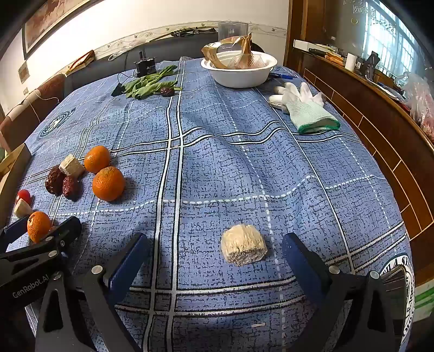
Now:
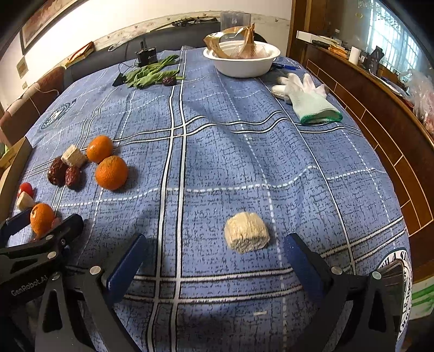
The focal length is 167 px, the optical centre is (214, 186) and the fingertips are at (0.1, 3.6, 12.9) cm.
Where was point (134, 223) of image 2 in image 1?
[131, 234]
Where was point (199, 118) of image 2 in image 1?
[196, 130]
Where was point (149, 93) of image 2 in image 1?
[147, 104]
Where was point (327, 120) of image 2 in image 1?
[324, 129]
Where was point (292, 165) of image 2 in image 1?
[290, 175]
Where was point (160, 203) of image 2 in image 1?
[156, 215]
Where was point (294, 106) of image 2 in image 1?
[292, 116]
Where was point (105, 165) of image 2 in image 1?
[102, 176]
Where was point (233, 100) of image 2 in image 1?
[230, 110]
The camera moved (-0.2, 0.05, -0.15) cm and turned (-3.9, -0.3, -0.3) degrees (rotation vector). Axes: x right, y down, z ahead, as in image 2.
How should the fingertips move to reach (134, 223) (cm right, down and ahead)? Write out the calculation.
In image 1: (131, 234)
Lens distortion: too large to triangulate
Estimated depth ≈ 11.7 cm
Right of the camera ≈ -6.2 cm
Down from the camera ≈ 2.8 cm
From the fingertips = (right, down, depth) − fingertips = (-6.2, 2.8, 11.7) − (0.1, 3.6, 12.9) = (-6.3, -0.8, -1.2) cm
Between the fingers? no
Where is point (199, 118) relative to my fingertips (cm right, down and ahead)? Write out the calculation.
In image 1: (196, 130)
Lens distortion: small
Without the rotation = (196, 130) rotated by (3.9, 0.3, 0.3) degrees = (197, 117)
Shift in x = 197 − 199 = -2 px, too small to triangulate
Estimated depth ≈ 17.3 cm
Right of the camera ≈ -1.7 cm
Down from the camera ≈ -7.5 cm
From the fingertips = (right, down, depth) − fingertips = (-1.7, -7.5, 17.3) − (0.1, 3.6, 12.9) = (-1.8, -11.1, 4.4) cm
Between the fingers? no
